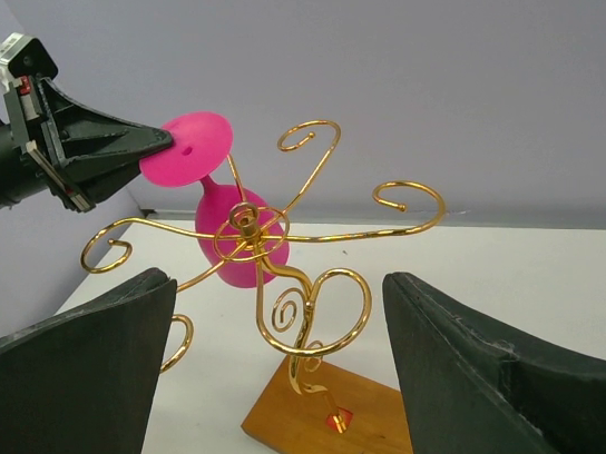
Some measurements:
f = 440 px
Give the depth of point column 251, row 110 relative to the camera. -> 72.5 cm
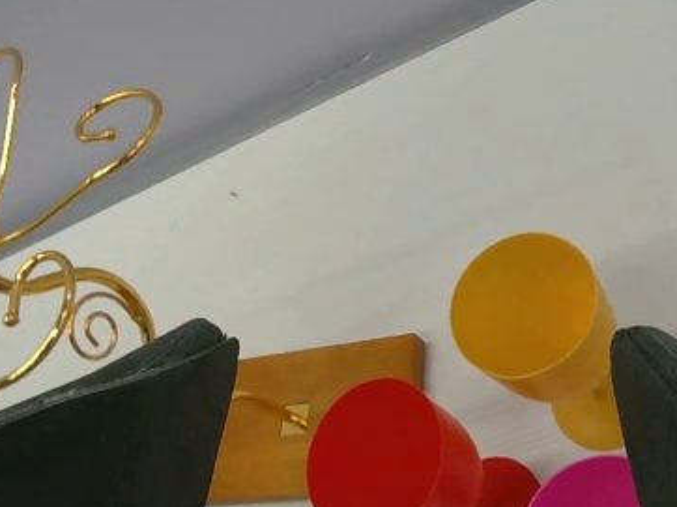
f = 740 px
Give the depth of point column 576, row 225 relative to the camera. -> 57.0 cm
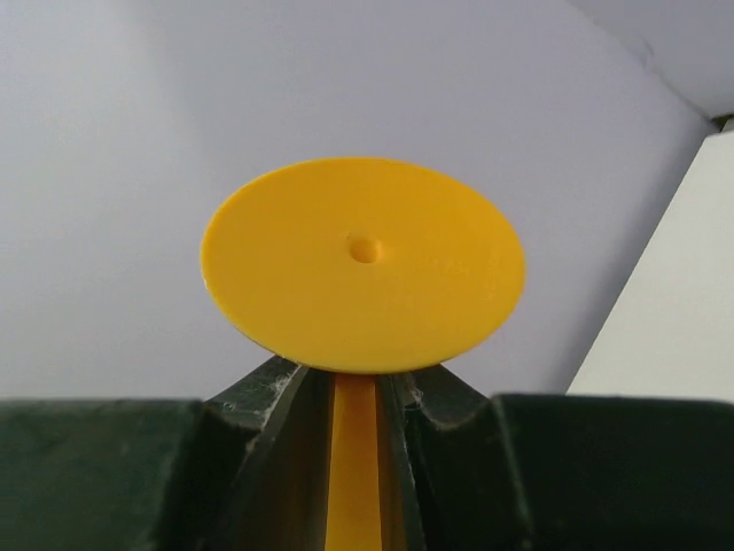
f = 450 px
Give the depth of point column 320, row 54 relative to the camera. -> 56.1 cm
